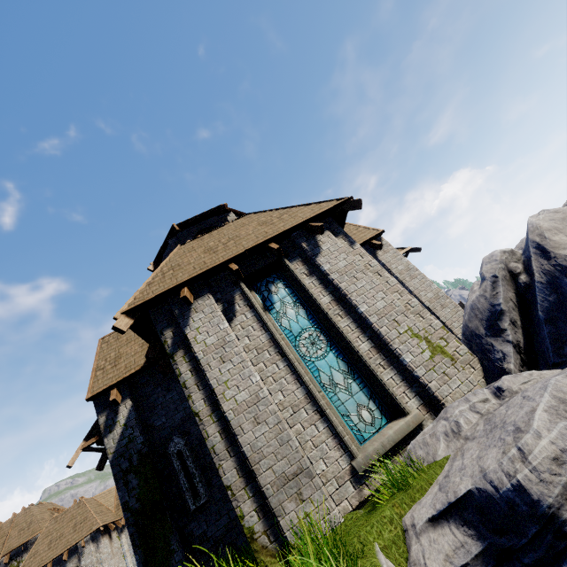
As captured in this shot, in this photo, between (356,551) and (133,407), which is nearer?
(356,551)

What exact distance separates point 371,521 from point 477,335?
183 inches

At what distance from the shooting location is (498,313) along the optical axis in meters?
6.35

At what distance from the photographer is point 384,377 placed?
6.31 metres

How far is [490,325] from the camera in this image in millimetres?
6398

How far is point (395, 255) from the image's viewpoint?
11.5 m

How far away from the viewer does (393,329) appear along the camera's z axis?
668 cm

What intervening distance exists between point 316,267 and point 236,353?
3173 mm

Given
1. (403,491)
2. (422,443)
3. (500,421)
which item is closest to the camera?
(500,421)

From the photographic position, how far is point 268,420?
5.72 meters

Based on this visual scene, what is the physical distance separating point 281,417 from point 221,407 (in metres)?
1.27

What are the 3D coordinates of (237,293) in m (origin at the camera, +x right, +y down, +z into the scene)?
(-1.21, 0.27, 7.53)

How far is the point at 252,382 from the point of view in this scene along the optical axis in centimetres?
612

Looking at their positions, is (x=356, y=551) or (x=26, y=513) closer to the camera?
(x=356, y=551)

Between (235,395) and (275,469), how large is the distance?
5.15 feet

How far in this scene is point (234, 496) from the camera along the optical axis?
17.2ft

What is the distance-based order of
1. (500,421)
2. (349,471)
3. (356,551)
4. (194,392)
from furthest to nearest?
(194,392) > (349,471) > (500,421) > (356,551)

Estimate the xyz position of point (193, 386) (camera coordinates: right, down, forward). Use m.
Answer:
(-2.00, 2.29, 6.29)

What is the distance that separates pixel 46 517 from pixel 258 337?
1482 inches

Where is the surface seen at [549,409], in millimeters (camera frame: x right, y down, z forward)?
(3278, 1554, 3490)

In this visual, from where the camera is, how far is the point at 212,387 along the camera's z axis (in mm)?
6094

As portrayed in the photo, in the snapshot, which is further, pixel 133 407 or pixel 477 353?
pixel 133 407

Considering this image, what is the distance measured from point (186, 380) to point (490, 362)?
670 cm
